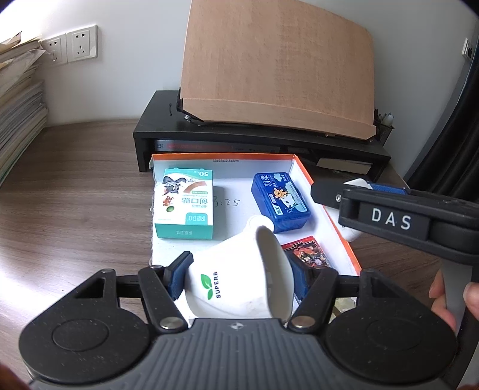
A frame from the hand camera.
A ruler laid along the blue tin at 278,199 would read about 3.7 inches.
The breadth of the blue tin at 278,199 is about 2.5 inches.
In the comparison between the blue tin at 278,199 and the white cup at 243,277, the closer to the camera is the white cup.
